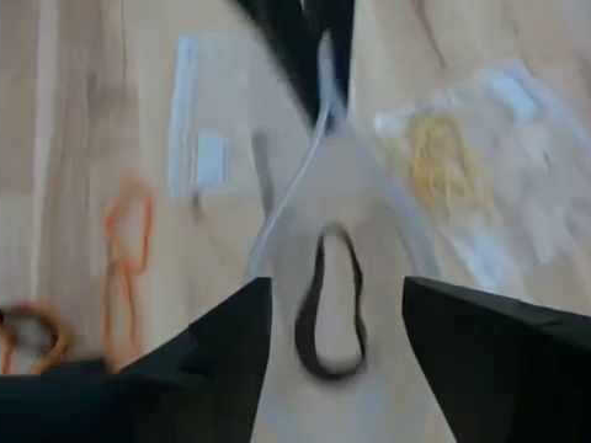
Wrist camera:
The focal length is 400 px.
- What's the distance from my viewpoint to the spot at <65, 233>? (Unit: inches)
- Its depth is about 12.0 inches.
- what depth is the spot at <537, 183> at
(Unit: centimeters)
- That's 30.9 centimeters.
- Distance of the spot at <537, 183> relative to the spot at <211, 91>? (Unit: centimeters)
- My estimate is 27.7 centimeters.
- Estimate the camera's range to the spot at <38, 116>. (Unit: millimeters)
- Roughly 340 millimeters from the viewpoint.
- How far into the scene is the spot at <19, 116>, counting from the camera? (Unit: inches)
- The camera is 13.4 inches from the spot at <19, 116>.
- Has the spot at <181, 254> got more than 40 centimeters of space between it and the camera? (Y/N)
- N
